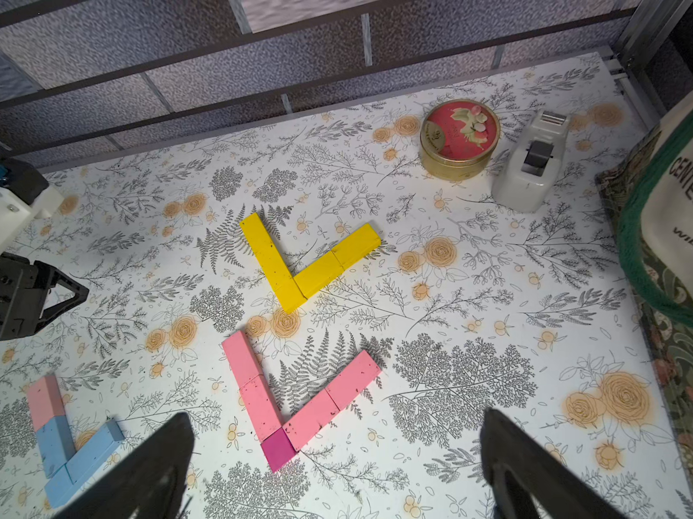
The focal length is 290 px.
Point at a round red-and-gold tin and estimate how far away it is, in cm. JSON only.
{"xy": [461, 126], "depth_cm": 39.3}
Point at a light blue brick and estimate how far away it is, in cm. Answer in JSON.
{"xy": [53, 437], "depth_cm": 37.0}
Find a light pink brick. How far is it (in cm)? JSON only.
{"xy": [360, 373], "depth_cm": 32.9}
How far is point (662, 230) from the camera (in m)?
0.240
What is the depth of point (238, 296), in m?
0.409
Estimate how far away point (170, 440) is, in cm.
8.6
